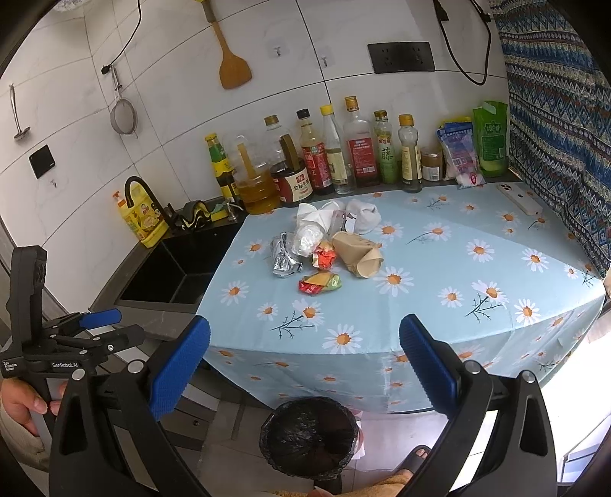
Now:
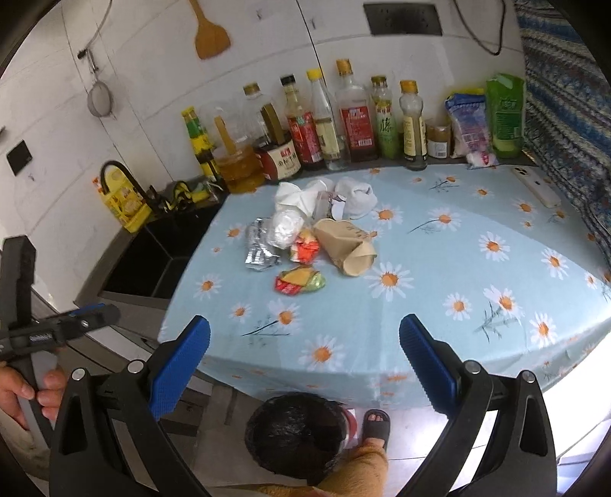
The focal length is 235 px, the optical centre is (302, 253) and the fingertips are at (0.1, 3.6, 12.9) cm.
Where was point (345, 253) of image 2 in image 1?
[357, 258]
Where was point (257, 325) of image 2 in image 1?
[285, 320]
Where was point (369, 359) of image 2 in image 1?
[382, 341]
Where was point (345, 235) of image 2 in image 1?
[358, 243]
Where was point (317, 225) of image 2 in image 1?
[334, 237]
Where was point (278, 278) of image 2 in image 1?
[301, 281]
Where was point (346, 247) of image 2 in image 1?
[359, 254]
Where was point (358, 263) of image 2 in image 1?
[369, 266]
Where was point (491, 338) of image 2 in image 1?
[481, 319]
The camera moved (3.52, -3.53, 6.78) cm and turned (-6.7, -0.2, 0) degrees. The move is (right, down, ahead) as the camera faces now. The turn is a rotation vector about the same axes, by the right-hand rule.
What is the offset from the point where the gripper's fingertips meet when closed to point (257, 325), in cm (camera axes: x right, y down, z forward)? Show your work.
In image 1: (285, 320)
Lens distortion: small
With the camera's turn undone = (285, 320) rotated by (6.7, 0.2, 0) degrees = (286, 291)
Parallax in y = 291 − 325 = -34 px
Pixels from centre = 291 − 253 = 38 px
Depth = (focal length × move down − pixels from centre × move ahead) ÷ parallax = (235 × (-3.53) − 38 × 6.78) ÷ (-34) = (-829.55 − 257.64) ÷ (-34) = -1087.19 ÷ (-34) = 32.0 cm
Right of the camera ≈ -6.4 cm
Down from the camera ≈ 10.2 cm
From the fingertips = (right, down, depth) − fingertips = (-6.4, 10.2, 32.0) − (0.1, 3.6, 12.9) = (-6.5, 6.6, 19.1) cm
Would closing now pinch that exact spot? no
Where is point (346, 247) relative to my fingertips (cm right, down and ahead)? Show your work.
In image 1: (359, 254)
Lens distortion: small
With the camera's turn undone = (359, 254) rotated by (6.7, 0.2, 0) degrees = (360, 226)
Parallax in y = 226 − 247 = -21 px
Pixels from centre = 226 − 253 = -27 px
Depth = (focal length × move down − pixels from centre × move ahead) ÷ parallax = (235 × (-3.53) − (-27) × 6.78) ÷ (-21) = (-829.55 − (-183.06)) ÷ (-21) = -646.49 ÷ (-21) = 30.8 cm
Right of the camera = (x − centre x) × depth ÷ focal length = (346 − 302) × 30.8 ÷ 235 = 5.8 cm
Down from the camera = (y − centre y) × depth ÷ focal length = (247 − 253) × 30.8 ÷ 235 = -0.8 cm
From the fingertips = (right, down, depth) − fingertips = (5.8, -0.8, 30.8) − (0.1, 3.6, 12.9) = (5.7, -4.4, 17.9) cm
Would closing now pinch that exact spot? no
